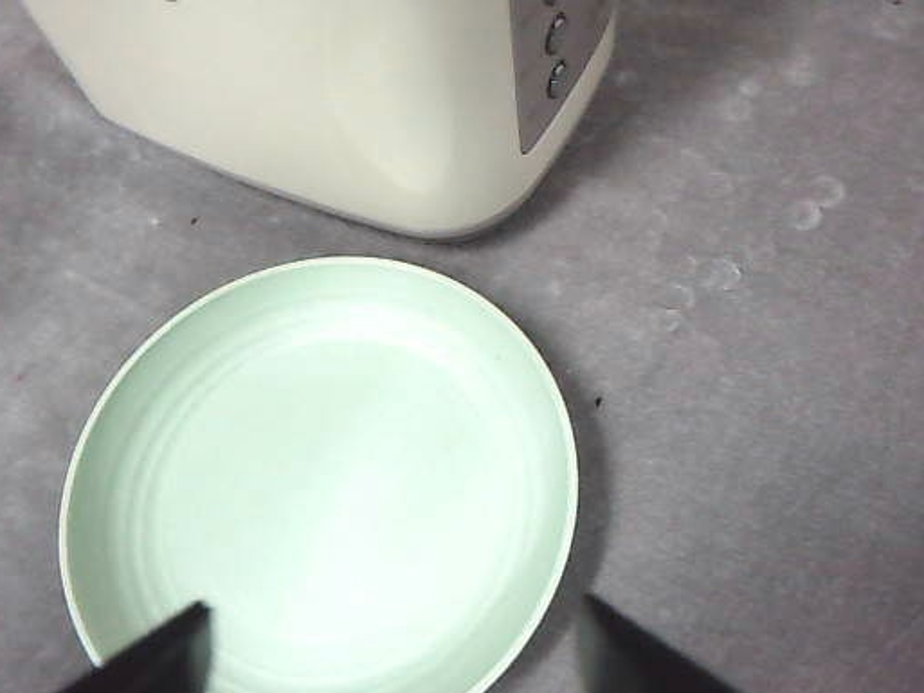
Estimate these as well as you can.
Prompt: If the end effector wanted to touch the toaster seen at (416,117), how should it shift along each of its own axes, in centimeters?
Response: It's 1cm right, 7cm up and 20cm forward in the gripper's frame.

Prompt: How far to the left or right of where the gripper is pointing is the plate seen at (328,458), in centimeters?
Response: 3cm left or so.

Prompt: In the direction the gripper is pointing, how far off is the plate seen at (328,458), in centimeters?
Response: Around 20cm forward.

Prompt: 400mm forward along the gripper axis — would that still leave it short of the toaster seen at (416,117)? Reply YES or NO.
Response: NO

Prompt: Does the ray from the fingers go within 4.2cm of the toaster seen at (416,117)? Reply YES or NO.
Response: NO

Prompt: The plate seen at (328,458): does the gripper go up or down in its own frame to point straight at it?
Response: In the gripper frame, the vertical direction toward the plate seen at (328,458) is down.

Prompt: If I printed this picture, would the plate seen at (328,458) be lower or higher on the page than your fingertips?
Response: In the picture, the plate seen at (328,458) appears higher than the fingertips.

